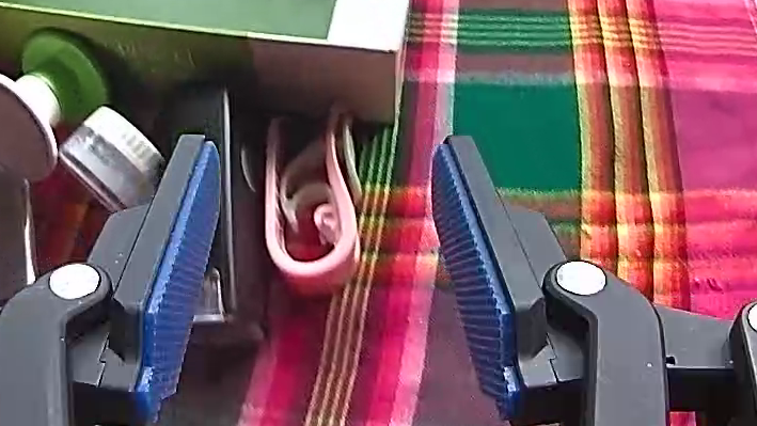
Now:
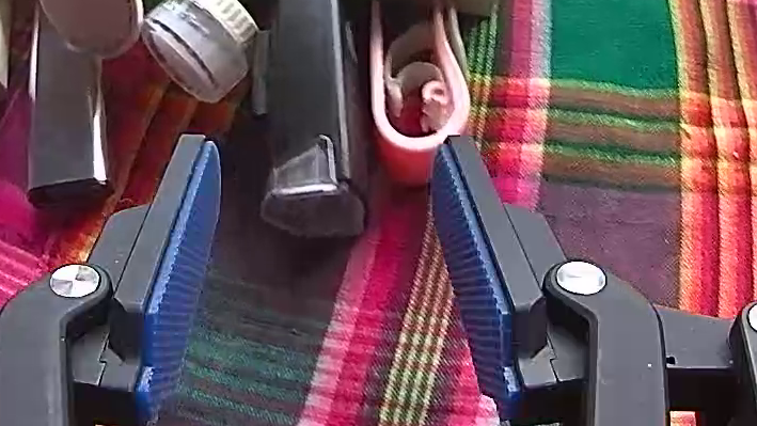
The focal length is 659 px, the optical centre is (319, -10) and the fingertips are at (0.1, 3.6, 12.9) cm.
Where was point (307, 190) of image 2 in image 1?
[200, 320]
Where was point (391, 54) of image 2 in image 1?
[285, 179]
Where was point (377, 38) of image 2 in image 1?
[272, 164]
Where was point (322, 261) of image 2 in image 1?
[231, 368]
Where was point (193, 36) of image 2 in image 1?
[102, 169]
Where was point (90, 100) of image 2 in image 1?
[21, 218]
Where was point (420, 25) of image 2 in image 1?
[314, 146]
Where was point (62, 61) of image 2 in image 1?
out of view
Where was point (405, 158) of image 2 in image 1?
[297, 281]
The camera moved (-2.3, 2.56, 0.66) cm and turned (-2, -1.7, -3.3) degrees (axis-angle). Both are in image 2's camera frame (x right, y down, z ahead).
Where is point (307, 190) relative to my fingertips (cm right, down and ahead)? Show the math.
Match in image 1: (200, 320)
Lens distortion: too large to triangulate
Depth by eye ≈ 12.2 cm
Right of the camera = (x − centre x) × depth / focal length = (307 − 319) × 12.2 / 659 = -0.2 cm
Down from the camera = (y − centre y) × depth / focal length = (190 − (-10)) × 12.2 / 659 = 3.7 cm
Offset = (right, down, depth) − fingertips = (-0.2, 3.7, 12.2) − (0.1, 3.6, 12.9) = (-0.3, 0.1, -0.7) cm
If I closed now, would that point be between the fingertips? yes
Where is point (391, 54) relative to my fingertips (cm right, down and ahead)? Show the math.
Match in image 1: (285, 179)
Lens distortion: small
Corrected for the turn = (285, 179) rotated by (2, 1.7, 3.3) degrees = (295, 152)
Parallax in y = 152 − 54 = 98 px
Pixels from centre = 152 − (-10) = 162 px
Depth = (focal length × move down − pixels from centre × move ahead) / parallax = (659 × 2.56 − 162 × 0.66) / 98 = (1687.04 − 106.92) / 98 = 1580.12 / 98 = 16.1 cm
Right of the camera = (x − centre x) × depth / focal length = (391 − 319) × 16.1 / 659 = 1.8 cm
Down from the camera = (y − centre y) × depth / focal length = (54 − (-10)) × 16.1 / 659 = 1.6 cm
Offset = (right, down, depth) − fingertips = (1.8, 1.6, 16.1) − (0.1, 3.6, 12.9) = (1.7, -2.0, 3.2) cm
If I closed now, would that point be between the fingertips? no
